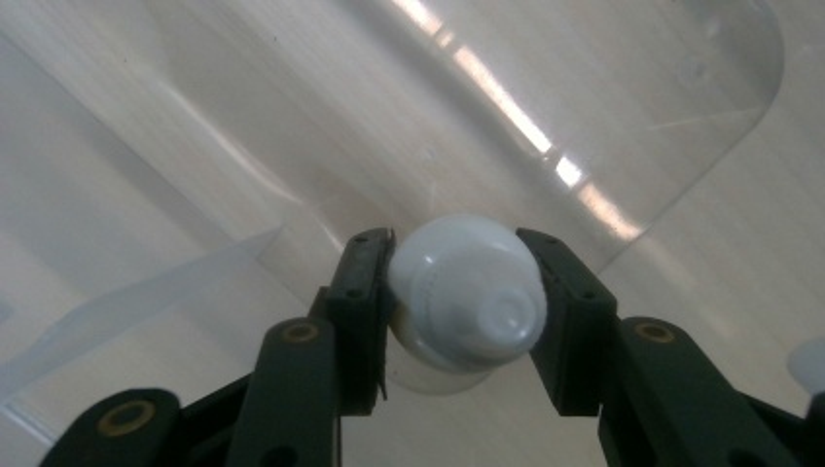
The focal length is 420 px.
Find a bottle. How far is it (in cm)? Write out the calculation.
Pixel: (466, 279)
Opposite edges: (399, 303), (545, 303)
Span in pixels = 545 - 399 = 146 px
Real span ≈ 2.7 cm
Distance = focal length × real span / span in pixels = 420 × 2.7 / 146 = 7.8 cm
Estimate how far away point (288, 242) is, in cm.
15.5
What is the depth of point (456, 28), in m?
0.139
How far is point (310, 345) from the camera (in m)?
0.067
